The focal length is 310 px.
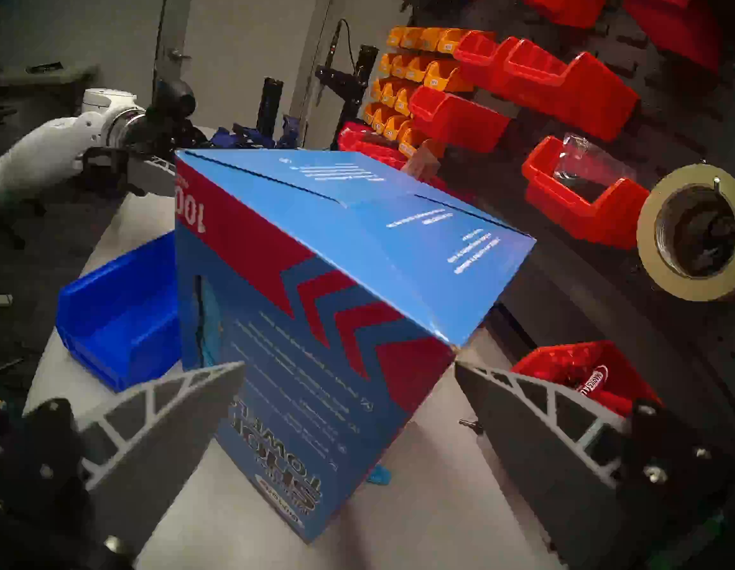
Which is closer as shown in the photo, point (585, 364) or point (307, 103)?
point (585, 364)

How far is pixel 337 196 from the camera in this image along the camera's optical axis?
174 millimetres

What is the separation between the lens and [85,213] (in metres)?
1.70

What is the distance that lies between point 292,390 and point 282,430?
39 mm

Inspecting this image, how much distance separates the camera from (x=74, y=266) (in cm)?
136.2

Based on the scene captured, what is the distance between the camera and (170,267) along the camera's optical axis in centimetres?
39.9

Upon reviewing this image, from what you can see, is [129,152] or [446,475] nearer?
[129,152]

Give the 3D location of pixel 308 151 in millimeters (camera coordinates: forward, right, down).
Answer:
(241, -47, -107)

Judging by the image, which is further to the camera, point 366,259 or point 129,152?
point 129,152

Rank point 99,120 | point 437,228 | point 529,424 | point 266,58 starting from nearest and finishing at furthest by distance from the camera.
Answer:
point 529,424 < point 437,228 < point 99,120 < point 266,58

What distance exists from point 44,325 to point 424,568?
1683mm

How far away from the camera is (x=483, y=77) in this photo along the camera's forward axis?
1.332 feet

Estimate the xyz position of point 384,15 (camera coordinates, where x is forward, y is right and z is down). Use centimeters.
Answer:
(129.9, 9.2, -127.7)

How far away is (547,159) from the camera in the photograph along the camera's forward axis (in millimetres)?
319

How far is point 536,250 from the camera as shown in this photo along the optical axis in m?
0.48

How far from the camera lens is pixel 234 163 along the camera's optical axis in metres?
0.17

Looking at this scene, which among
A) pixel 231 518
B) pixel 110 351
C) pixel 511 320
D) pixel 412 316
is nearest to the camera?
pixel 412 316

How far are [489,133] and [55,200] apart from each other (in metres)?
2.59

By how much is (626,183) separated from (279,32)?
2.52 metres

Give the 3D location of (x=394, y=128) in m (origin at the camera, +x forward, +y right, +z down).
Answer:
(0.774, 0.071, -0.401)

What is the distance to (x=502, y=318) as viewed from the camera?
622mm

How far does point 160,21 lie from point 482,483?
278.2cm

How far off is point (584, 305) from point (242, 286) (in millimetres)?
444
